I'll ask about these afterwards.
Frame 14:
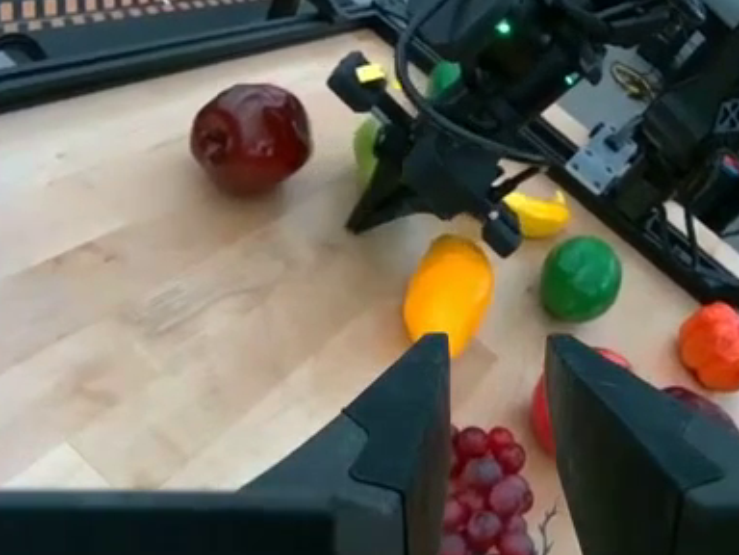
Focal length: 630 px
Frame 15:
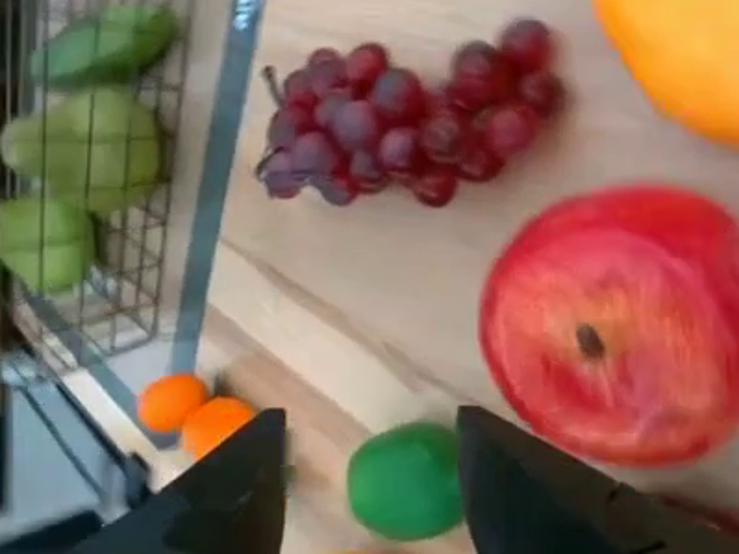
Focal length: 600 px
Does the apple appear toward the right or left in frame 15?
right
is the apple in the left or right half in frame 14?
left
